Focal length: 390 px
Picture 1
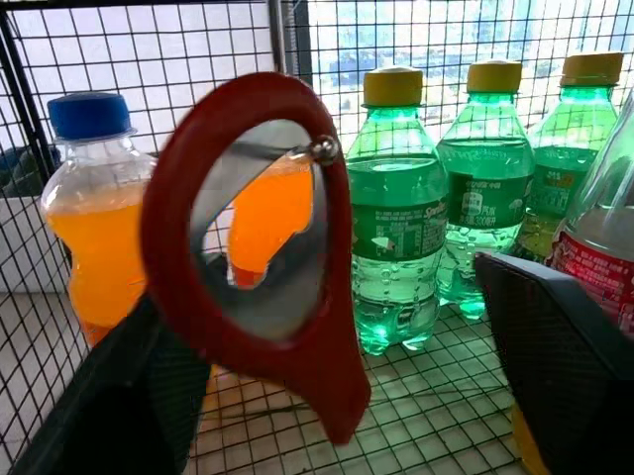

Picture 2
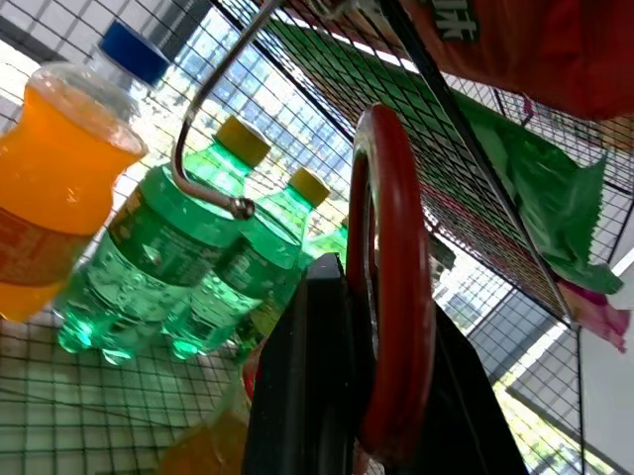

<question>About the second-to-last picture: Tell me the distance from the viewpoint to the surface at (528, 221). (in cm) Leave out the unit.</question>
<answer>26.3</answer>
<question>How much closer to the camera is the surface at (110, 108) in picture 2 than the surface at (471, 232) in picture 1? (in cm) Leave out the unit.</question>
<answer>6.3</answer>
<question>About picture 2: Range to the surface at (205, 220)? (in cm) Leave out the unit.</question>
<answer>20.7</answer>
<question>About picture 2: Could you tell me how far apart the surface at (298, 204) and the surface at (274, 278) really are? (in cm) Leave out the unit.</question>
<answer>5.6</answer>
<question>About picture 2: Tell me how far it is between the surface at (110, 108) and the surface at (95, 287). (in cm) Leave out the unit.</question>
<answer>9.8</answer>
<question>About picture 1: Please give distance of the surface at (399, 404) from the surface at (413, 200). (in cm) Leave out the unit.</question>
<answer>11.3</answer>
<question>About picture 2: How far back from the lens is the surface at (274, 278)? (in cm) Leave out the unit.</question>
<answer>27.7</answer>
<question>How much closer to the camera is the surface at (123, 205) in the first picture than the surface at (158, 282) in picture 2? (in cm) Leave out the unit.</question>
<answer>5.1</answer>
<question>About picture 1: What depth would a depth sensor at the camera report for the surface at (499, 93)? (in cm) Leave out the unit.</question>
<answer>22.6</answer>
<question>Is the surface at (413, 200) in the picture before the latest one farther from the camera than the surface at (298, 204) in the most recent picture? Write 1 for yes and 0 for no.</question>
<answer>0</answer>
